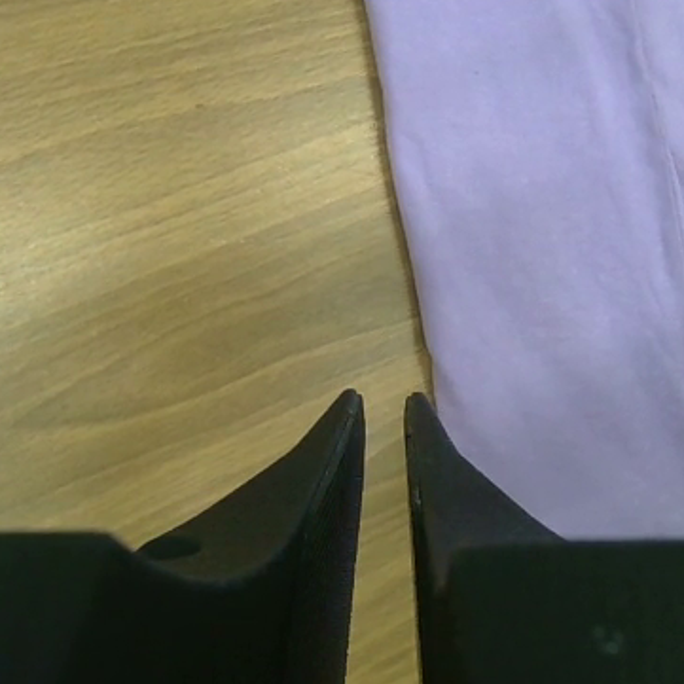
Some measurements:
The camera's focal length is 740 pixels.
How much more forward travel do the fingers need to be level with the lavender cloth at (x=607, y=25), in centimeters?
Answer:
Close to 20.7 centimeters.
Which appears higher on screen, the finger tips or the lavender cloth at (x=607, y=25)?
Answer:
The lavender cloth at (x=607, y=25) is higher in the frame.
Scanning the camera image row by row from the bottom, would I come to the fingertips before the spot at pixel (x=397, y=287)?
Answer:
Yes.
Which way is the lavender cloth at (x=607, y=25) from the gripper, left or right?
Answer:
Right, no doubt.
